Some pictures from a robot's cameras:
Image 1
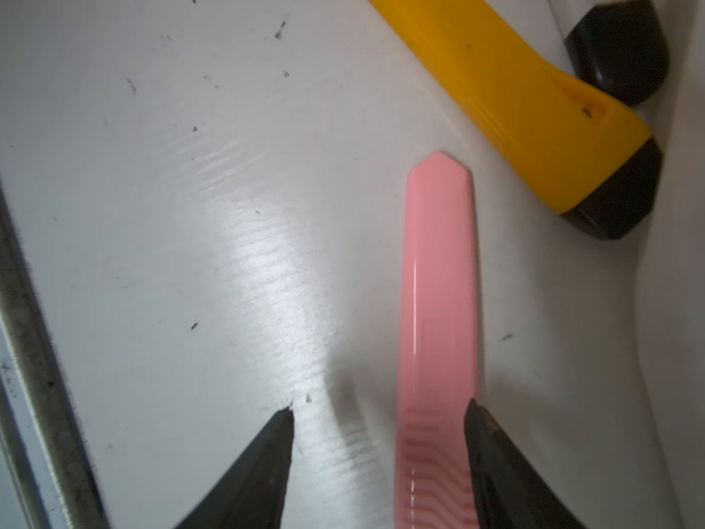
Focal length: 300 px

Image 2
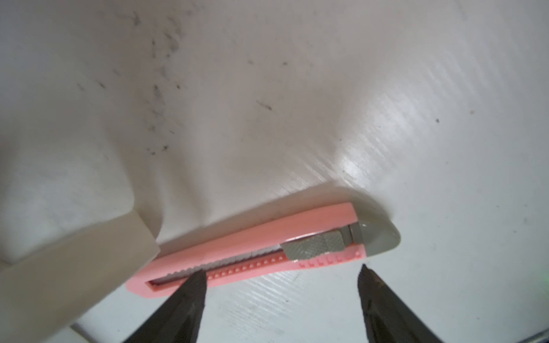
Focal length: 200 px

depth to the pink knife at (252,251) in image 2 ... 111 millimetres
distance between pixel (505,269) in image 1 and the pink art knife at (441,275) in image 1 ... 26 millimetres
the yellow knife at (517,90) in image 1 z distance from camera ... 94 millimetres
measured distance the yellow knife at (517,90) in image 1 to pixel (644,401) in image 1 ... 118 millimetres
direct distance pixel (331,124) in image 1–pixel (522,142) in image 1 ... 70 millimetres
